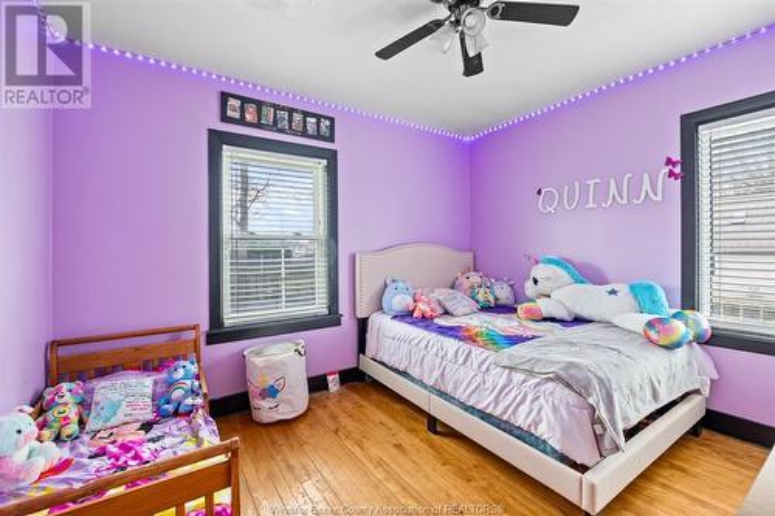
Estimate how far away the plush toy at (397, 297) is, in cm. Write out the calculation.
Endpoints: (395, 278), (395, 316)
True size: about 33.5 cm
Apparent size = 316 - 278 = 38 px
Focal length: about 340 px
Depth = focal length * true size / apparent size = 340 * 33.5 / 38 = 299.7 cm
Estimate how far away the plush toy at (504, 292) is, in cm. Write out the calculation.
Endpoints: (502, 279), (502, 306)
True size: about 25.8 cm
Apparent size = 306 - 279 = 27 px
Depth = focal length * true size / apparent size = 340 * 25.8 / 27 = 324.9 cm
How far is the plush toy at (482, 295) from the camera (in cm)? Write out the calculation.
Endpoints: (469, 295), (495, 295)
True size: about 24.1 cm
Apparent size = 495 - 469 = 26 px
Depth = focal length * true size / apparent size = 340 * 24.1 / 26 = 315.2 cm
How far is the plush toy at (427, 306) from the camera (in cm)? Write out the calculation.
Endpoints: (411, 310), (443, 310)
True size: about 26.5 cm
Apparent size = 443 - 411 = 32 px
Depth = focal length * true size / apparent size = 340 * 26.5 / 32 = 281.6 cm
